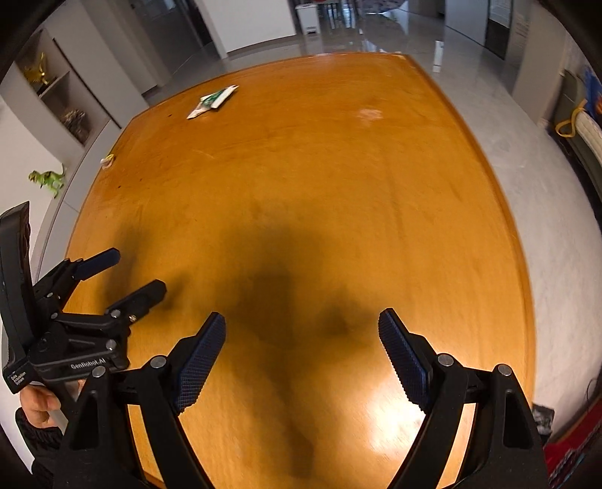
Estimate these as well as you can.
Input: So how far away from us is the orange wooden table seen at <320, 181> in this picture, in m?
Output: 0.221 m.
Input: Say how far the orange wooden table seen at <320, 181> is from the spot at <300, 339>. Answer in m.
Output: 0.149 m.
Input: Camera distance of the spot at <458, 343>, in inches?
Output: 5.6 in.
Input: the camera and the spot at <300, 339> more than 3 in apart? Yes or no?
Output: Yes.
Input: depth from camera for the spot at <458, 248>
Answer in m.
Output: 0.170 m.
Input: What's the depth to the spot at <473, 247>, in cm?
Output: 16.7 cm.
